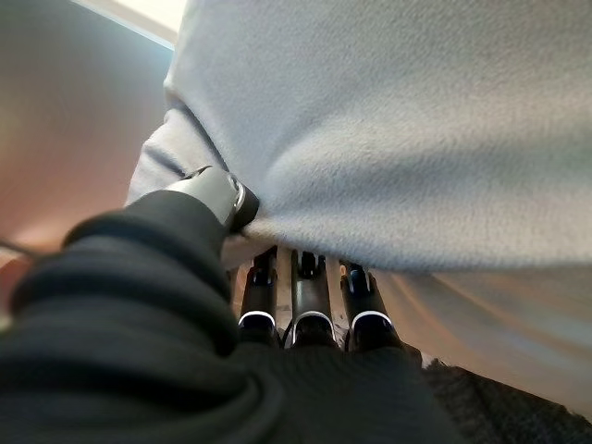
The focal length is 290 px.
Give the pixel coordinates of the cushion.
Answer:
(398, 129)

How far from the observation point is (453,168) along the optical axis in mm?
76

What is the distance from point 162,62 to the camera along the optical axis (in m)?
0.688

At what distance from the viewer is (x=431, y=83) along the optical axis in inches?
3.13

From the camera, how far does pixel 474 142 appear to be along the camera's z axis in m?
0.074

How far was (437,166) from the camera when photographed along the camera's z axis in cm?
7.6

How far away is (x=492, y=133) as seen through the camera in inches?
2.90
